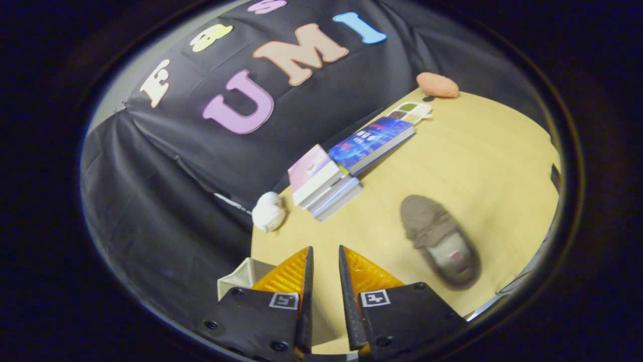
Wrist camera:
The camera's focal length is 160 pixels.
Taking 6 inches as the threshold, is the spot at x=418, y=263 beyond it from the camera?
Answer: Yes.
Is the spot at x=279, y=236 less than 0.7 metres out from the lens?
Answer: Yes.
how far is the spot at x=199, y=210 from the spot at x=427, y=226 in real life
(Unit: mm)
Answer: The spot at x=427, y=226 and the spot at x=199, y=210 are 876 millimetres apart.
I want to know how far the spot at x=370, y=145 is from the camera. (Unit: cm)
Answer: From where the picture was taken, the spot at x=370, y=145 is about 43.1 centimetres away.
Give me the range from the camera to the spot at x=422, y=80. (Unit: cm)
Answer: The spot at x=422, y=80 lies at roughly 41.0 centimetres from the camera.
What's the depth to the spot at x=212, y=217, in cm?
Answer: The depth of the spot at x=212, y=217 is 67.1 centimetres.
